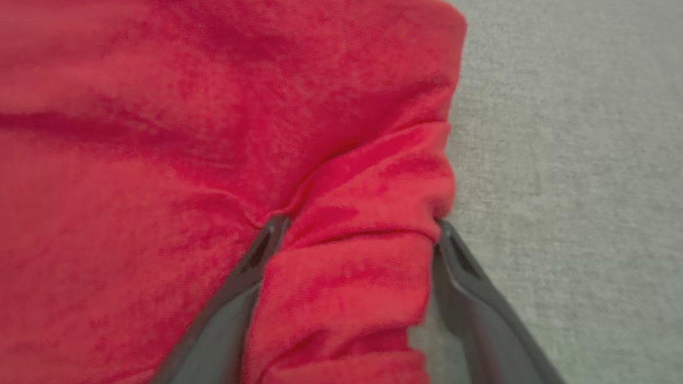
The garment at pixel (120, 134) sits one hundred three millimetres from the camera.
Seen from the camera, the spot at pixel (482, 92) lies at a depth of one hundred thirty-one millimetres.
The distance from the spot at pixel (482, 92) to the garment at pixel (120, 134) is one hundred twenty-two millimetres.
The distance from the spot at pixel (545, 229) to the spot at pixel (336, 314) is sixty-seven millimetres.
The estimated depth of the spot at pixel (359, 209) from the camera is eighty-seven millimetres.
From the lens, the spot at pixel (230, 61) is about one hundred three millimetres away.
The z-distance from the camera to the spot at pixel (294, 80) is one hundred one millimetres.
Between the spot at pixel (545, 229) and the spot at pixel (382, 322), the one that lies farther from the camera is the spot at pixel (545, 229).
